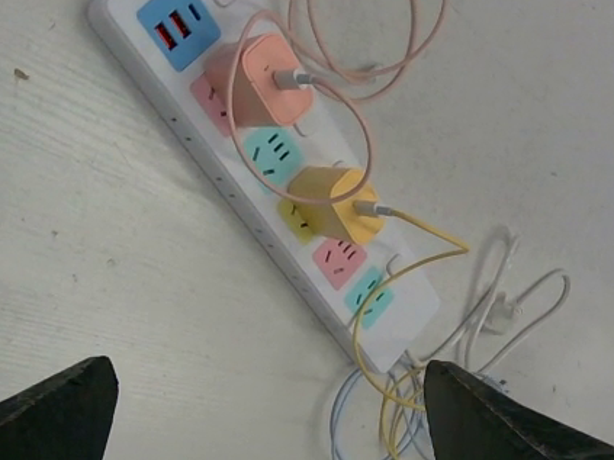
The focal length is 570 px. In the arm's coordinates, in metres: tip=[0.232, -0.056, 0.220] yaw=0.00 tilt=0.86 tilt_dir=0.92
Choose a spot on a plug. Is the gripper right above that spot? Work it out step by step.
Plug: pixel (267, 99)
Where the gripper would land: (67, 269)
Gap right in the picture ≈ 0.083 m
Gap up in the picture ≈ 0.087 m
Picture right, in the arm's axes = (cos(yaw), sin(yaw)) = (cos(0.00), sin(0.00)) = (1.000, 0.000)
Picture up, in the arm's axes = (-sin(yaw), cos(yaw)) = (0.000, 1.000)
Move = gap right × picture right + gap up × picture up = 0.083 × (1.000, 0.000) + 0.087 × (0.000, 1.000) = (0.083, 0.087) m
Goal = tip + move = (0.232, -0.056) + (0.083, 0.087) = (0.315, 0.031) m
Length of the move = √(0.083² + 0.087²) = 0.120 m
Lined up (within 0.02 m)? 0.120 ≥ 0.02, so no
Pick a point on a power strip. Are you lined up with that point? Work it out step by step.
Power strip: pixel (177, 6)
Where the gripper would land: (67, 269)
Gap right in the picture ≈ 0.057 m
Gap up in the picture ≈ 0.134 m
Picture right, in the arm's axes = (cos(yaw), sin(yaw)) = (cos(0.00), sin(0.00)) = (1.000, 0.000)
Picture up, in the arm's axes = (-sin(yaw), cos(yaw)) = (0.000, 1.000)
Move = gap right × picture right + gap up × picture up = 0.057 × (1.000, 0.000) + 0.134 × (0.000, 1.000) = (0.057, 0.134) m
Goal = tip + move = (0.232, -0.056) + (0.057, 0.134) = (0.289, 0.078) m
Length of the move = √(0.057² + 0.134²) = 0.146 m
Lined up (within 0.02 m)? 0.146 ≥ 0.02, so no
